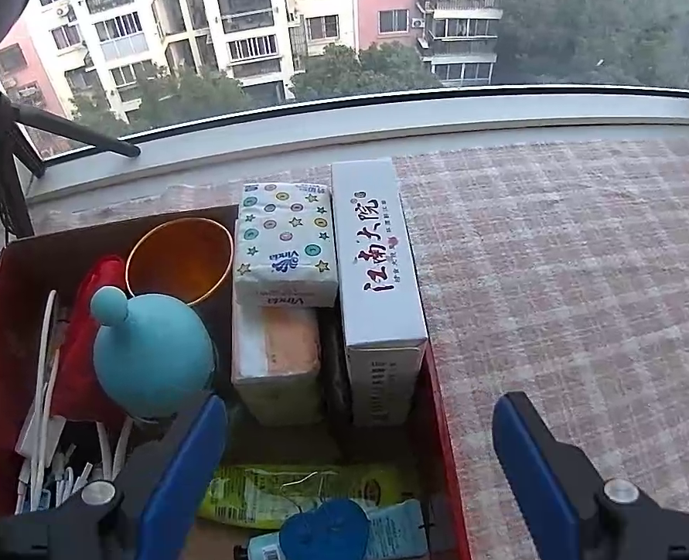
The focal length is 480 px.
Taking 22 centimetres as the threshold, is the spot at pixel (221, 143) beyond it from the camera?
Yes
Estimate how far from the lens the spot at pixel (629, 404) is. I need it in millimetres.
~294 millimetres
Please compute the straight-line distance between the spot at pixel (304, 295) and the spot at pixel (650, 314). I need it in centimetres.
~28.4 centimetres
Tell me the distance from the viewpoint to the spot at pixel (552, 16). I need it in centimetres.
~39.4 centimetres
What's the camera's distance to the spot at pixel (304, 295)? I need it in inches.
~9.7 inches
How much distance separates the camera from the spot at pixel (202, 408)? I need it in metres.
~0.107 metres
